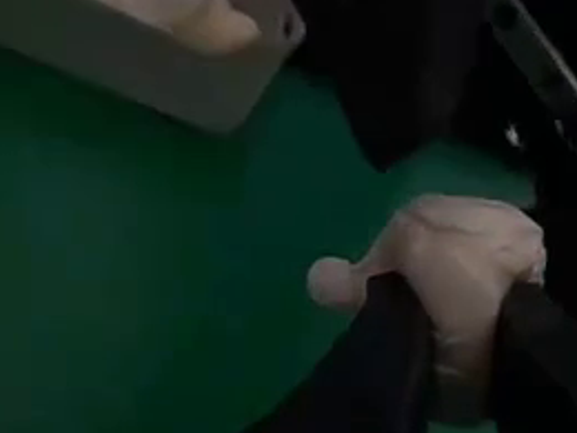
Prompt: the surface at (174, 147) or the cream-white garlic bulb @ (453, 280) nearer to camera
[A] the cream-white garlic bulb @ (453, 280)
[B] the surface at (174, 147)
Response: A

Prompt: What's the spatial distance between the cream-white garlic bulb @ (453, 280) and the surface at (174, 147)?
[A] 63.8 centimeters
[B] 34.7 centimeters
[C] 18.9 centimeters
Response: B

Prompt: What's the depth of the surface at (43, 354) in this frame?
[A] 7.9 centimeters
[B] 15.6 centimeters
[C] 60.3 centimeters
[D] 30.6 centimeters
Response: D

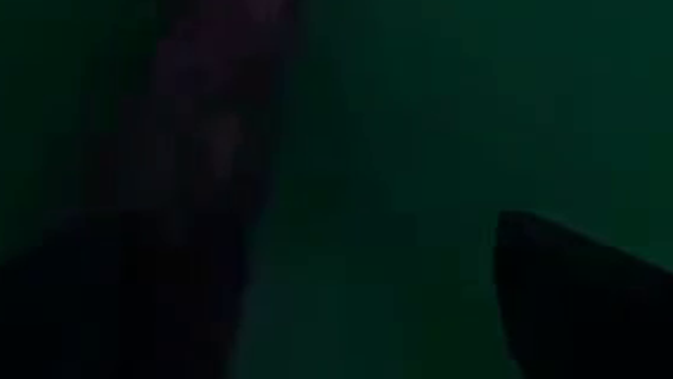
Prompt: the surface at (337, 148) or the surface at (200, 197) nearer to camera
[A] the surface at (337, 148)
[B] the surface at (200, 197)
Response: B

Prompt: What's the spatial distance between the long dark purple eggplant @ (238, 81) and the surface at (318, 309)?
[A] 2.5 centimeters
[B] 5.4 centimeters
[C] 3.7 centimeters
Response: B

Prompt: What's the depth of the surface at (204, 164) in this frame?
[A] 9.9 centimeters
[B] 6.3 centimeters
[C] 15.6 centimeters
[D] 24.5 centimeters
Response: A

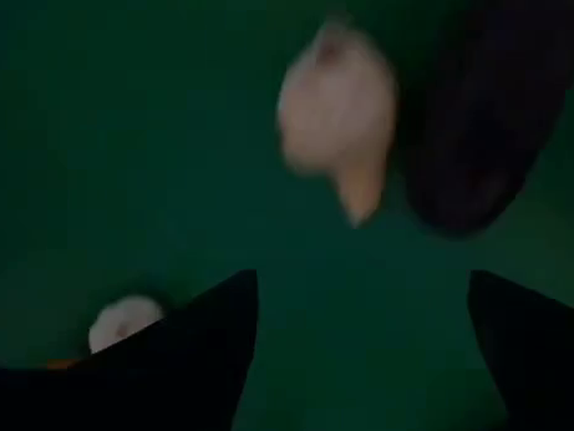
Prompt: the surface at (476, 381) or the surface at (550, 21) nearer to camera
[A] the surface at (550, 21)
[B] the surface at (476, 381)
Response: A

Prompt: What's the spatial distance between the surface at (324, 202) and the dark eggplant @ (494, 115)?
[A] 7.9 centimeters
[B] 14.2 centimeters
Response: A

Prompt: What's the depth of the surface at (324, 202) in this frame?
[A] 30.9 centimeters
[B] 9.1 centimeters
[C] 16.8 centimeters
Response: C

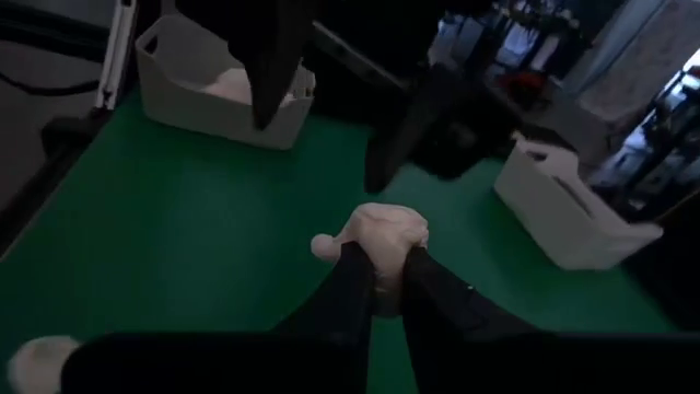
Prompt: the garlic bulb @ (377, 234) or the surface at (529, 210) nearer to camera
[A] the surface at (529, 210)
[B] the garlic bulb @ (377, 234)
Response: B

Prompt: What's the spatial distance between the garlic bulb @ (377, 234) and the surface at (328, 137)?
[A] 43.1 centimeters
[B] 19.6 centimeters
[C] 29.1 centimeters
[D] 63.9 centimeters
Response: A

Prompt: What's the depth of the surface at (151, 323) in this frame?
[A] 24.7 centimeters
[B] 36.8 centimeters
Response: A

